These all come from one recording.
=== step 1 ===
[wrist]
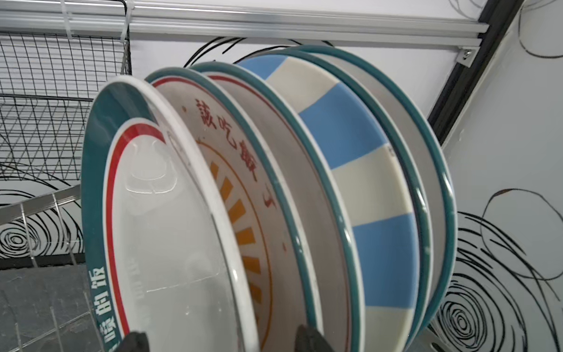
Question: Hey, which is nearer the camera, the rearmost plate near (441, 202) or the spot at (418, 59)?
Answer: the rearmost plate near (441, 202)

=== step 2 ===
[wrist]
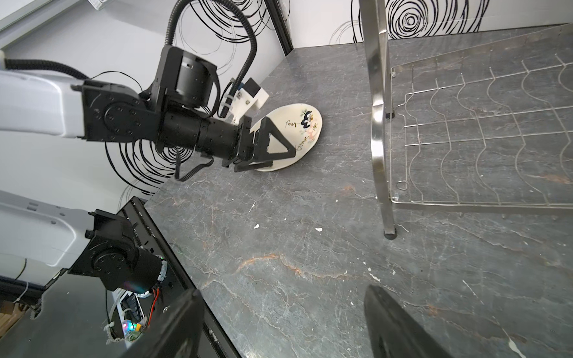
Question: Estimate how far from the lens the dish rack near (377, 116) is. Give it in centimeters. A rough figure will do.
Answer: 22 cm

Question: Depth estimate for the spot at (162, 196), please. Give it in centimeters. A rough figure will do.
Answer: 58 cm

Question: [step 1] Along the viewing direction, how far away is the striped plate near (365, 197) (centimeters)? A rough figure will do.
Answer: 15 cm

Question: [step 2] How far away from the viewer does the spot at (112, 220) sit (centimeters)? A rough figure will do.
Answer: 34 cm

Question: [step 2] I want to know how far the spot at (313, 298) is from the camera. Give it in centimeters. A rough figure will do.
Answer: 29 cm

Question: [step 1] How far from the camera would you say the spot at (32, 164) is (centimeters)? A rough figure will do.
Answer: 45 cm

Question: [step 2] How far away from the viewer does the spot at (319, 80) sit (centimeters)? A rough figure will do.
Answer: 59 cm

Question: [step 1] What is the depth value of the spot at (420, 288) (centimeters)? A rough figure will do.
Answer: 15 cm

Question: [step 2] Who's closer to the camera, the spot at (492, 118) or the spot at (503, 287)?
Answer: the spot at (503, 287)

